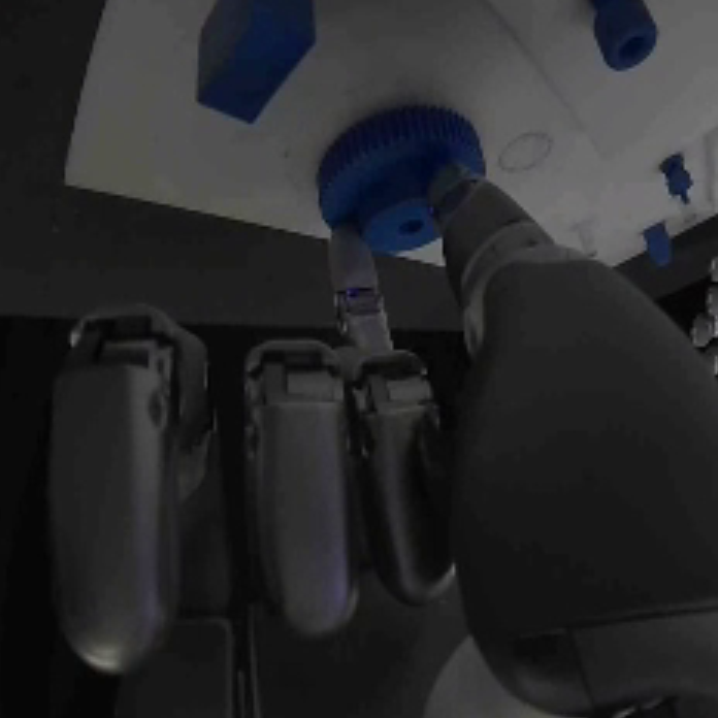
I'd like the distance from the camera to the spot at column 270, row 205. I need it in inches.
Approx. 6.3 in.

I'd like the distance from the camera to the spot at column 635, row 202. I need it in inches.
Approx. 8.5 in.

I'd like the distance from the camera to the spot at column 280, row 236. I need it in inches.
Approx. 7.4 in.

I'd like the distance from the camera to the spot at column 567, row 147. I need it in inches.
Approx. 6.0 in.

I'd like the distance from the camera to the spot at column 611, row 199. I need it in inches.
Approx. 8.2 in.

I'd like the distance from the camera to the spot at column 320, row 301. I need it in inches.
Approx. 10.5 in.

